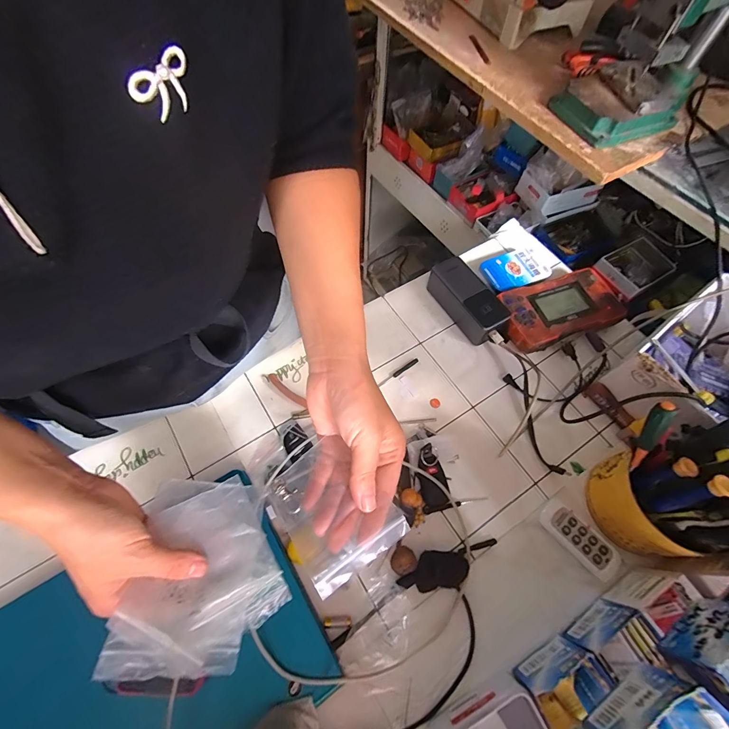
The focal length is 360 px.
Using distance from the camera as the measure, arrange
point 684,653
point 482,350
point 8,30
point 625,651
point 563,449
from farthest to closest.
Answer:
point 482,350 → point 563,449 → point 625,651 → point 684,653 → point 8,30

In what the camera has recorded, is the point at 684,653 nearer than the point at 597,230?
Yes

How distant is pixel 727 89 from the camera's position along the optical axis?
0.563 metres

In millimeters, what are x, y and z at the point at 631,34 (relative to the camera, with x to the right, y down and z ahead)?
(340, -419, 457)

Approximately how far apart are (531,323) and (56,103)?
0.528 metres

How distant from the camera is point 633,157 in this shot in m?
0.487

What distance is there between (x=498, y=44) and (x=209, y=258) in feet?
2.300

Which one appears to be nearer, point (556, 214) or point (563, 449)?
point (563, 449)

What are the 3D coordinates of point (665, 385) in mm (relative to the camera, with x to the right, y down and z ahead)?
(335, 24, 400)

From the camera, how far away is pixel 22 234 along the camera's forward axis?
15.2 centimetres

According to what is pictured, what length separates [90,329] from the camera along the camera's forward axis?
209mm

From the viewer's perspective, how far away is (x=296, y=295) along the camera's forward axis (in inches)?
11.51

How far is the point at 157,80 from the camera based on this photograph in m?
0.150

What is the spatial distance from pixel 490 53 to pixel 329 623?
0.863m

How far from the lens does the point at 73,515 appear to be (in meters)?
0.234

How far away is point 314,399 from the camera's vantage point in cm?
27.9

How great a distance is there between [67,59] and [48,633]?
61.4 cm

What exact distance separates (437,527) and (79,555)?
0.341m

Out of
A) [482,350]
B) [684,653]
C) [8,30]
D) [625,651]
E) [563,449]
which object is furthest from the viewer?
[482,350]

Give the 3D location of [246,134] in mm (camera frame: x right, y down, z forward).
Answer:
(-66, -130, 203)

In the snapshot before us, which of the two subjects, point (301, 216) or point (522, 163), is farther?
point (522, 163)

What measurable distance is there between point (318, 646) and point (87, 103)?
17.29 inches

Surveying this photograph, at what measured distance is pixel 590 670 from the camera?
0.331 meters
